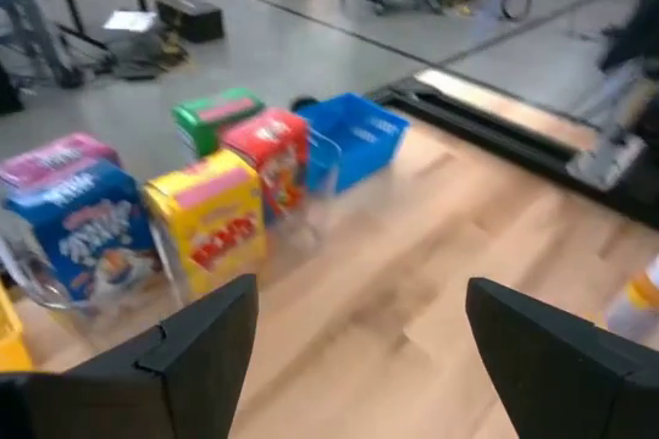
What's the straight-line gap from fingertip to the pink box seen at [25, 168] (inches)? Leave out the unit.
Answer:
11.5
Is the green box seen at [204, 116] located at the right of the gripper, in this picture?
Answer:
no
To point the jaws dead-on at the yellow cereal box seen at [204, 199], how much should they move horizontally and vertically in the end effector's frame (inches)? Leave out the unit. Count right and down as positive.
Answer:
[-3.8, 0.8]
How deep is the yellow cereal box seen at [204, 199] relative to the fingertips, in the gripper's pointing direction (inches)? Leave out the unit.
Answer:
6.4
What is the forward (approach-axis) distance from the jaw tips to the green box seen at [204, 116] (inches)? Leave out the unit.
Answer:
10.4
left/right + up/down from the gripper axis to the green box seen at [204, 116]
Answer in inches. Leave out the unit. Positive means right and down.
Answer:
[-4.8, -1.0]
